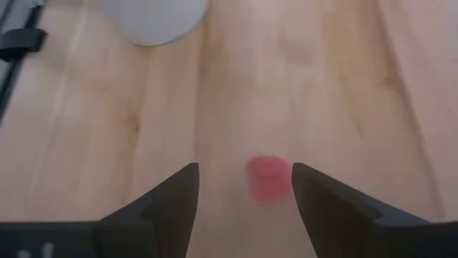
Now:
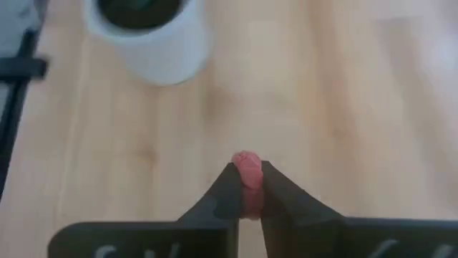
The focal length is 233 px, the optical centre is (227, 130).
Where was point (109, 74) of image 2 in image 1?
[101, 42]
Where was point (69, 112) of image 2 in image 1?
[59, 82]
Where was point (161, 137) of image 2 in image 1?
[148, 103]
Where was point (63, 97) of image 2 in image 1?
[55, 69]
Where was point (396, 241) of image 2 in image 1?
on the gripper
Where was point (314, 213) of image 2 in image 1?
on the gripper
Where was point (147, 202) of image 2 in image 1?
[125, 178]
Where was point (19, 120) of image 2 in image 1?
[12, 94]
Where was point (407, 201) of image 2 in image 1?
out of view
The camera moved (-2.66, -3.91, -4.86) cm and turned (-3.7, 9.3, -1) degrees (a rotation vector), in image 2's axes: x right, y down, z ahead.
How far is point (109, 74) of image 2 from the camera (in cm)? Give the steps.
Match in image 1: (101, 42)
Lens distortion: small
Corrected for the turn = (101, 42) rotated by (3.7, -9.3, 1) degrees = (44, 10)
Parallax in x = 44 - 109 = -65 px
Pixels from centre = 44 - 227 = -183 px
Depth = (focal length * move right - pixels from centre * move ahead) / parallax = (233 * (-2.66) - (-183) * (-4.86)) / (-65) = (-619.78 - 889.38) / (-65) = -1509.16 / (-65) = 23.2 cm
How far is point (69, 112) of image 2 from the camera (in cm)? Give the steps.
Match in image 1: (59, 82)
Lens distortion: small
Corrected for the turn = (59, 82) rotated by (3.7, -9.3, 1) degrees = (-9, 54)
Parallax in x = -9 - 69 = -78 px
Pixels from centre = -9 - 227 = -236 px
Depth = (focal length * move right - pixels from centre * move ahead) / parallax = (233 * (-2.66) - (-236) * (-4.86)) / (-78) = (-619.78 - 1146.96) / (-78) = -1766.74 / (-78) = 22.7 cm
